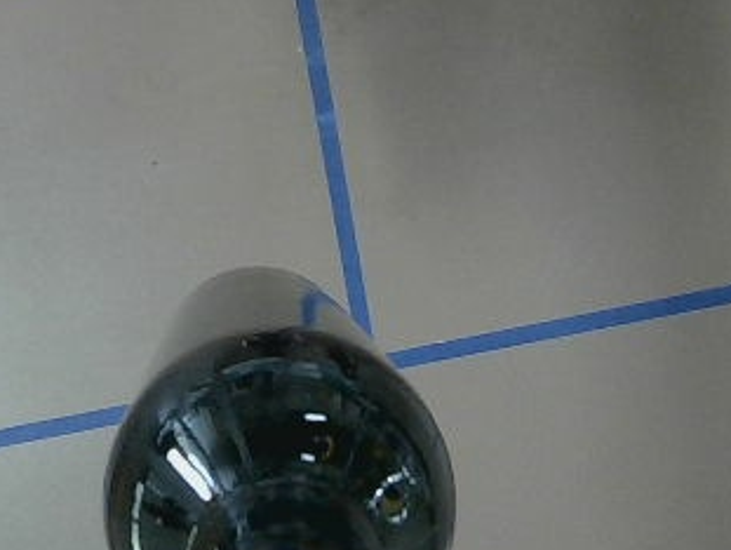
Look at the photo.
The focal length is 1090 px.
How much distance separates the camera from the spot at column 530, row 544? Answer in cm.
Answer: 62.5
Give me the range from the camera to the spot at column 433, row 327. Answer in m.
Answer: 0.595
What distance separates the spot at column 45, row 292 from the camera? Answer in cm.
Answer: 56.1
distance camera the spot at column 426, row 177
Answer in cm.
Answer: 58.0
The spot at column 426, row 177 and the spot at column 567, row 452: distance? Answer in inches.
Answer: 6.8
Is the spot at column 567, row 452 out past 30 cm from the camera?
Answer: yep
